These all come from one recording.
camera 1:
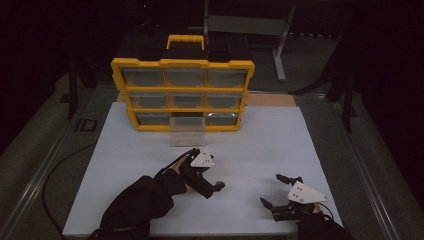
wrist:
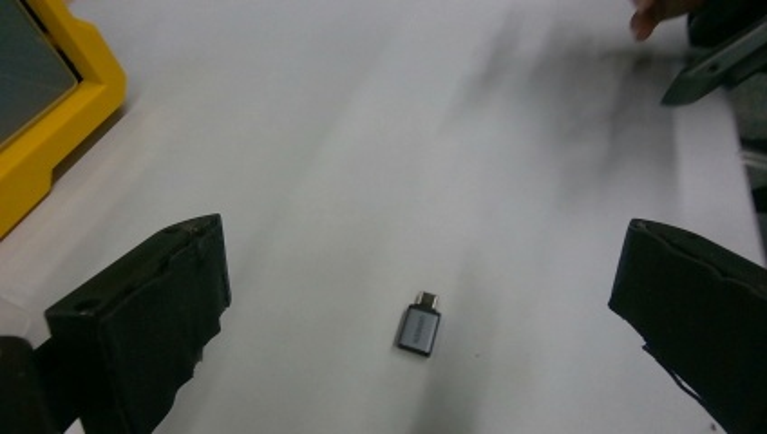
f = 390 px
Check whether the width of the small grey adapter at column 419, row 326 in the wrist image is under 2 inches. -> Yep
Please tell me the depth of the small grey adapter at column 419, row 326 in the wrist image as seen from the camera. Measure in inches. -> Roughly 6.4 inches
